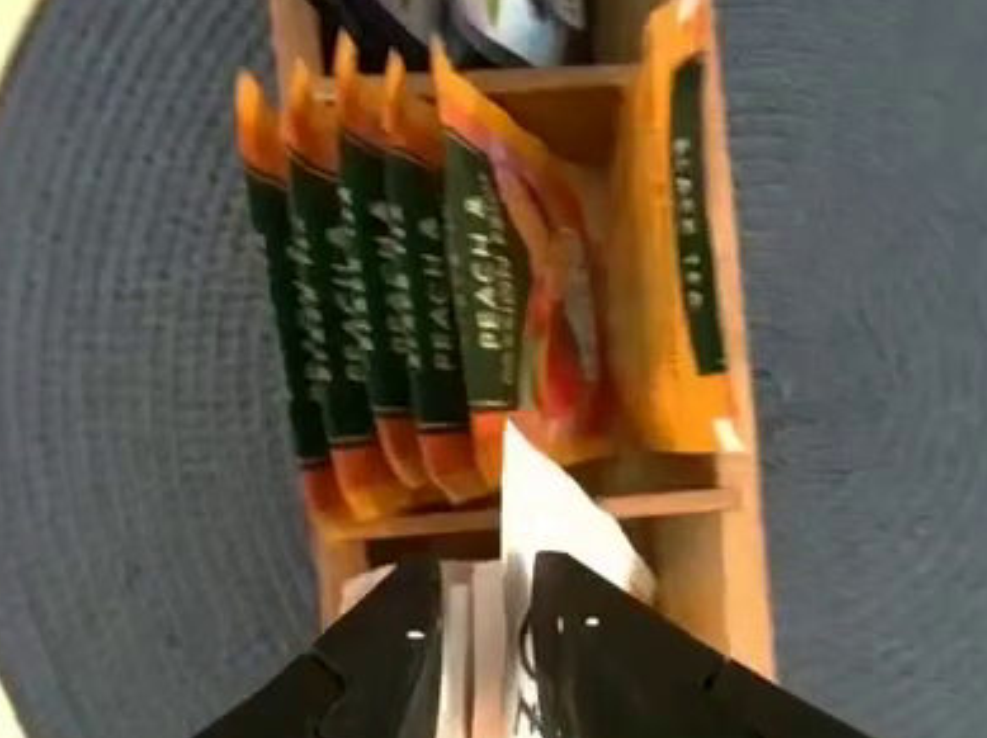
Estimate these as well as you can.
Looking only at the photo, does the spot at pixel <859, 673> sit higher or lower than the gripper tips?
lower
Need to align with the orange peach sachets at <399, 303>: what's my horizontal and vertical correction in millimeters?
9 left / 34 up
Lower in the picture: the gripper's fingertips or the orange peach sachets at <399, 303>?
the gripper's fingertips
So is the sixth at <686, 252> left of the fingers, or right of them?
right
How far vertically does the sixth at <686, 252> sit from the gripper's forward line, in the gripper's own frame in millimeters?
41 up
